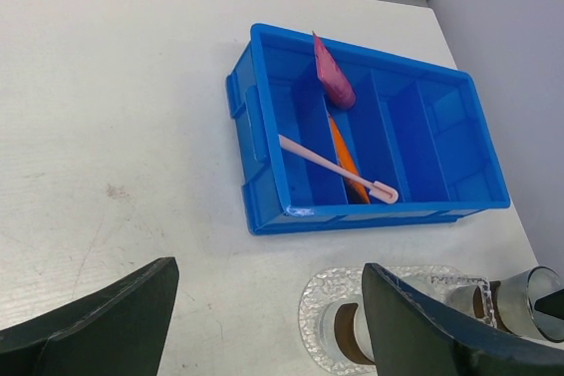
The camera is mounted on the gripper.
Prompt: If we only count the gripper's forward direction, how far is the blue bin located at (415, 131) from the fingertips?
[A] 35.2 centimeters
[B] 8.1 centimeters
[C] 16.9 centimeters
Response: A

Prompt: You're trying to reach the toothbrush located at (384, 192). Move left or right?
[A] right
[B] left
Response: A

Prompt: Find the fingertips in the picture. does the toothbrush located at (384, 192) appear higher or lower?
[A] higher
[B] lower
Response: A

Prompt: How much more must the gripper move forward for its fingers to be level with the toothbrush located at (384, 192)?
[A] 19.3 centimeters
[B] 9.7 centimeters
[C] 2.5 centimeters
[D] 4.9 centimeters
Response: A

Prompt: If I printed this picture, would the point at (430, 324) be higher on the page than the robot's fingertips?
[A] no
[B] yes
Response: A

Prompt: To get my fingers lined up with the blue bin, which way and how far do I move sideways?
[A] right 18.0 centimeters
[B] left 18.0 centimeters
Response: A

